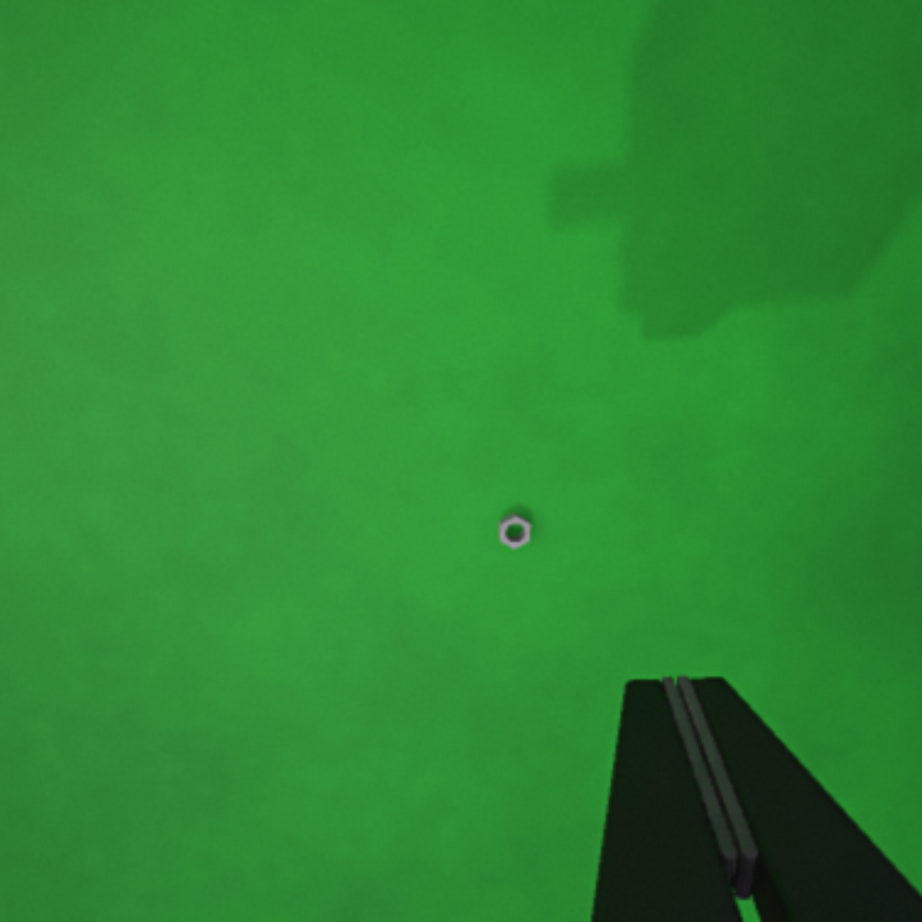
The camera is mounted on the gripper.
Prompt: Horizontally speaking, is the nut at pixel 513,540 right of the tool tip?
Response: No

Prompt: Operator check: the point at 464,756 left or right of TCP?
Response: left

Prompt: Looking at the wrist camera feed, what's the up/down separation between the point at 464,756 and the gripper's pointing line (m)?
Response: down by 0.101

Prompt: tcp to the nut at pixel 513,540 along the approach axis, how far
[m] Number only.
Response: 0.095

